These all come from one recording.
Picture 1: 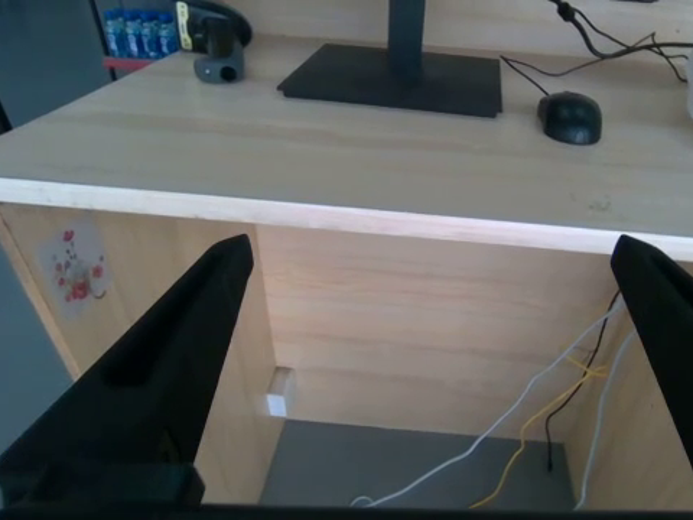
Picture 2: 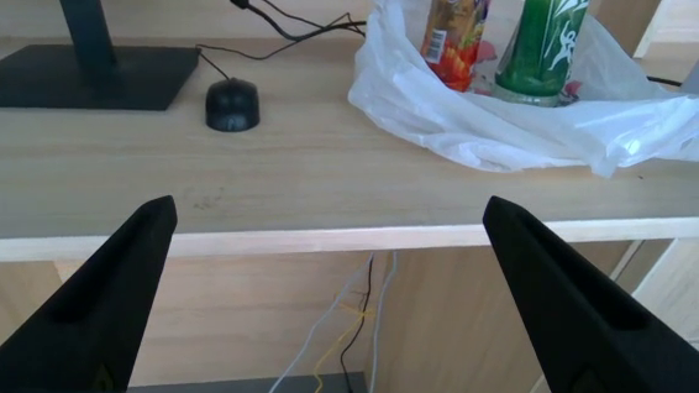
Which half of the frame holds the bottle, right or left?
right

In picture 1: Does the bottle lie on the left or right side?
left

